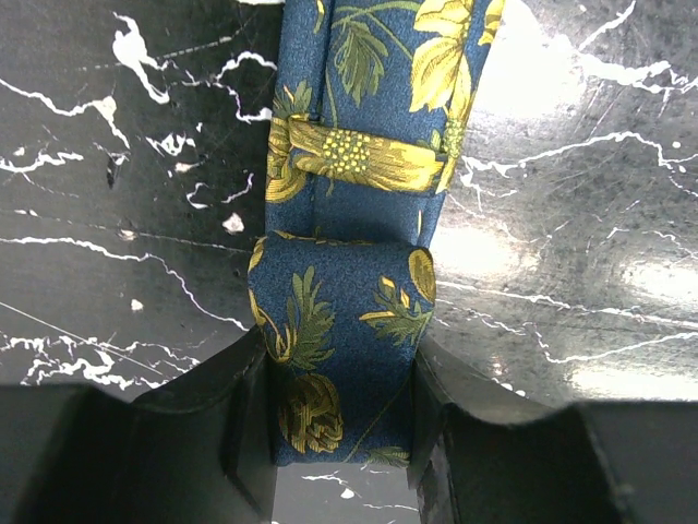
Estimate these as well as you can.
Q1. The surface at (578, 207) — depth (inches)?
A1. It's about 5.5 inches away.

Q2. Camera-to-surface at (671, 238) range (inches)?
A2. The camera is 5.7 inches from the surface at (671, 238).

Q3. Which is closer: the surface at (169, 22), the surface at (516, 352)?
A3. The surface at (169, 22) is closer to the camera.

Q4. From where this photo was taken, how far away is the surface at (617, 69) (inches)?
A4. Its depth is about 4.8 inches.

